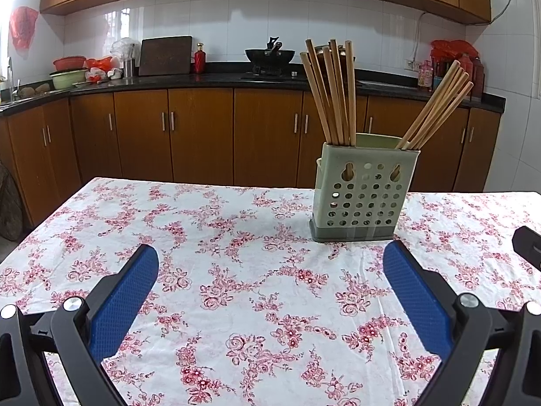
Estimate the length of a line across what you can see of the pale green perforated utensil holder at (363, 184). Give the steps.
Physical span ≈ 14.9 cm
Opposite edges: (358, 240), (370, 134)
Span in the image = sqrt((370 - 358)^2 + (240 - 134)^2) = 107 px
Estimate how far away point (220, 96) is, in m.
1.403
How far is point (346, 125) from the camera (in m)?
0.293
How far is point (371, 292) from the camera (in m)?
0.268
